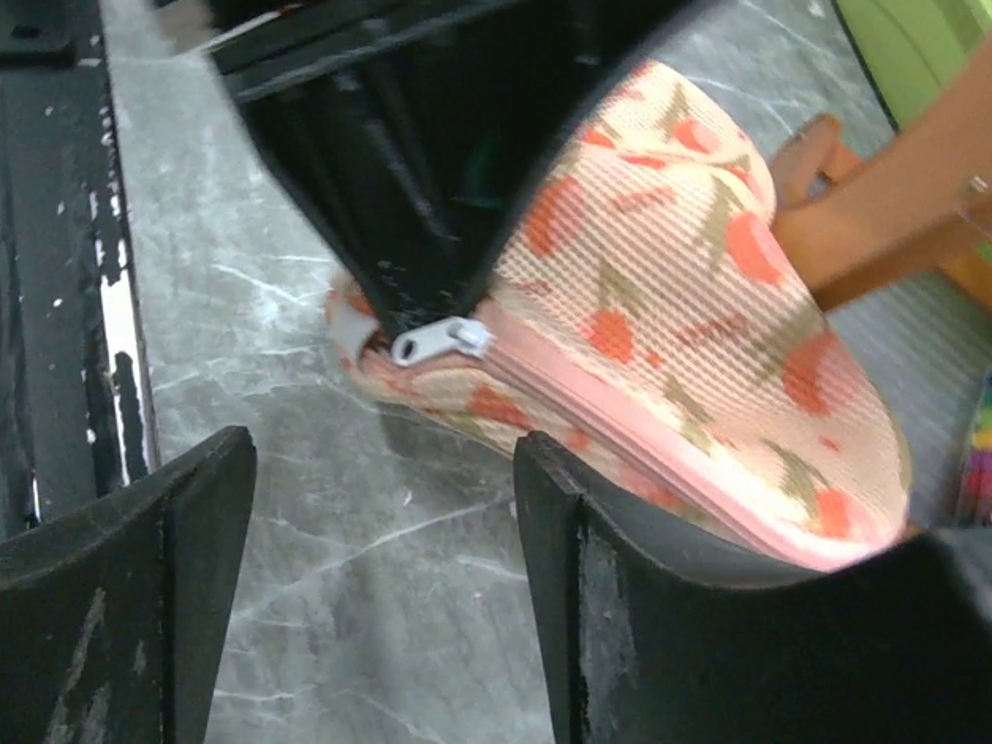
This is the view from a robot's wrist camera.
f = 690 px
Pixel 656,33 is 19.5 cm above the table.
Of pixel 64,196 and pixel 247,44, pixel 64,196 is lower.
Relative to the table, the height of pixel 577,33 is 18.8 cm.
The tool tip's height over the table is 12.1 cm.
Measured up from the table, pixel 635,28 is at 19.4 cm.
